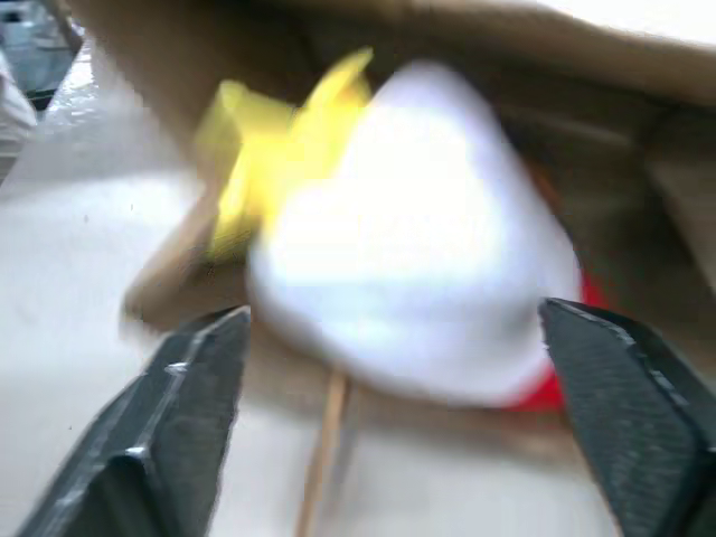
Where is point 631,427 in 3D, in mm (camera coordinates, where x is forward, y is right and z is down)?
(68, 44, 25)

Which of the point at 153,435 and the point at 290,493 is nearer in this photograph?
the point at 153,435

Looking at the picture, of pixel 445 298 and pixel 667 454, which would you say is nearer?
pixel 667 454

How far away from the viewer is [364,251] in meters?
0.10

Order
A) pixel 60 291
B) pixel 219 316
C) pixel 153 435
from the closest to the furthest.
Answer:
1. pixel 153 435
2. pixel 219 316
3. pixel 60 291

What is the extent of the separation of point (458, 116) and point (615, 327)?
0.228ft

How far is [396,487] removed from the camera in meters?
0.12

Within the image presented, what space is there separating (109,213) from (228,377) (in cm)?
14.9

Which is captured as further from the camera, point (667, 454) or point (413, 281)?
point (413, 281)

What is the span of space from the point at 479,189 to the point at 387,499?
3.40 inches

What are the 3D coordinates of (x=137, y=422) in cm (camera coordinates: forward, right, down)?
(6.1, -3.0, 2.1)

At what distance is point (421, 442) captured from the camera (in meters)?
0.13

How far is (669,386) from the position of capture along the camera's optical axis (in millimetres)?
63

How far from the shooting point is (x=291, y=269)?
0.10 metres

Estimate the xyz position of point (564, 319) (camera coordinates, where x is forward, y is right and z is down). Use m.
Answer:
(0.090, 0.044, 0.010)

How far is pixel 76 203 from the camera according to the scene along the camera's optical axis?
204 millimetres

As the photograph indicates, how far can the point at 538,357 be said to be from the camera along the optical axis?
10.3 cm

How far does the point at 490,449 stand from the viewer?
0.13 metres

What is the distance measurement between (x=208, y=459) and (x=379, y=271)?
4.9 centimetres

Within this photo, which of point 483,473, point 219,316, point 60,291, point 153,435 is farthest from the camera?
point 60,291

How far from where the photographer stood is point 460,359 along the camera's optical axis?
10.1cm

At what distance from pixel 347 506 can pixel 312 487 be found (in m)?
0.01
